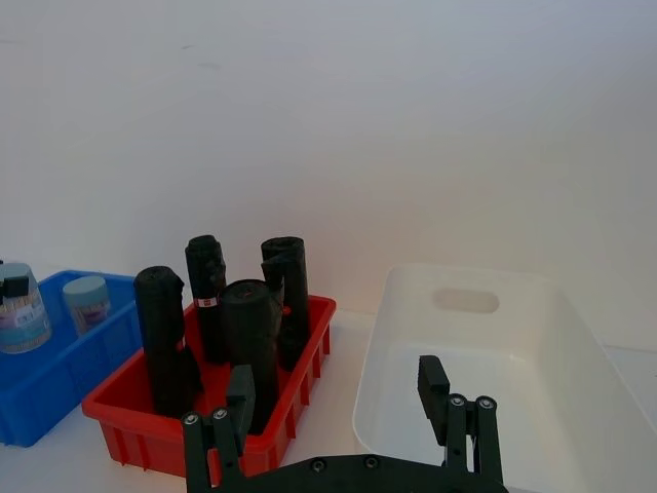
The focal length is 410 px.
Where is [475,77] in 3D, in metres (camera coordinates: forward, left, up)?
(0.467, -0.173, 0.197)

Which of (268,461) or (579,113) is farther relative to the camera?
(579,113)

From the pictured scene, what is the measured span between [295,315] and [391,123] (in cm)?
26.8

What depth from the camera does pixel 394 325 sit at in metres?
0.527

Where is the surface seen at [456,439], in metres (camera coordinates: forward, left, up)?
(0.128, -0.041, -0.061)

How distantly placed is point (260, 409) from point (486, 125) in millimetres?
403

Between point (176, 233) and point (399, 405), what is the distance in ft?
1.459

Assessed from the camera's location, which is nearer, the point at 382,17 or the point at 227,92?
the point at 382,17

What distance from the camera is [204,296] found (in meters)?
0.466

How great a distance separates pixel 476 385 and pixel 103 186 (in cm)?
64.0

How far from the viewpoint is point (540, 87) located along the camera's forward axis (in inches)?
17.80

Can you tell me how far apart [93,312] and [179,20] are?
0.405m

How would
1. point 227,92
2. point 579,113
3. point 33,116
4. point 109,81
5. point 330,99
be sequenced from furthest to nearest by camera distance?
point 33,116 > point 109,81 > point 227,92 > point 330,99 > point 579,113

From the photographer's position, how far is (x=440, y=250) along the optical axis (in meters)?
0.555

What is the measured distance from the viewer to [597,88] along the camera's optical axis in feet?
1.435

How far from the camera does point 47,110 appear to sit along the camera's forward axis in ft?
2.110

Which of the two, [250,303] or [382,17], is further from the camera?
[382,17]

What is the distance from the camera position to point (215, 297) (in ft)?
1.539

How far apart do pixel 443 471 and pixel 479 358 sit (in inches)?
17.03

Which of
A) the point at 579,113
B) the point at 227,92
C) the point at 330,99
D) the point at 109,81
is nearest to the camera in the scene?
the point at 579,113

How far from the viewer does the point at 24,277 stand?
0.387 m

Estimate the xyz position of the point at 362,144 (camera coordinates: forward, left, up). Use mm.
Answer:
(531, -47, 135)

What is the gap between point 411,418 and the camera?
0.423 metres
